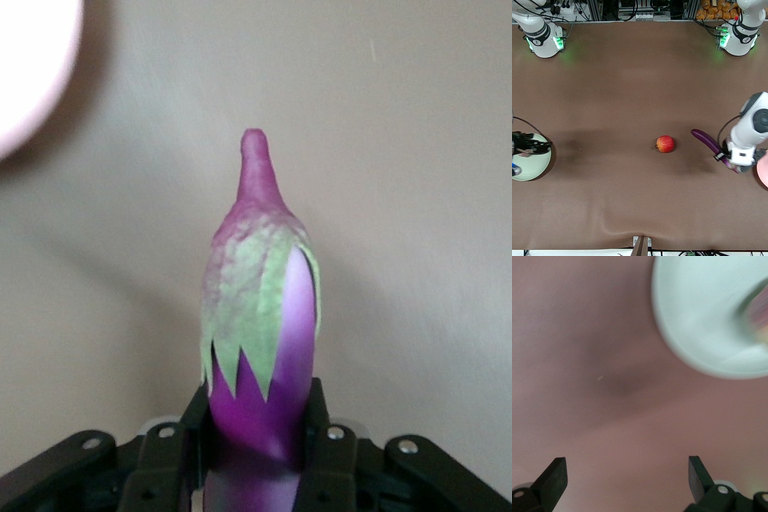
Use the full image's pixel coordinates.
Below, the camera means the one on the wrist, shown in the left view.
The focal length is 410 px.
Query: farther from camera: the spot at (391, 332) or the eggplant seen at (262, 320)?
A: the eggplant seen at (262, 320) B: the spot at (391, 332)
Result: B: the spot at (391, 332)
Query: Would the spot at (215, 219) be farther from the viewpoint than the spot at (330, 454)?
A: No B: Yes
Result: B: Yes
Query: Distance of the spot at (88, 89) from the lens?
A: 24.4 cm B: 5.4 cm C: 11.5 cm
Result: A: 24.4 cm
Query: Could you work out the distance between the spot at (278, 57) and the eggplant seen at (262, 320)?
A: 18.2 cm B: 8.5 cm C: 1.8 cm D: 3.9 cm
Result: A: 18.2 cm
Query: Distance of the spot at (80, 249) from the lens?
A: 255.8 cm B: 118.8 cm C: 55.2 cm D: 25.6 cm
Result: D: 25.6 cm
Query: How far into the scene is the spot at (278, 57), counting from the camera?
A: 7.7 cm B: 23.7 cm C: 13.5 cm
Result: B: 23.7 cm
Query: What's the distance to the spot at (221, 72) from the camera position?
A: 15.2 cm B: 24.0 cm
Result: B: 24.0 cm
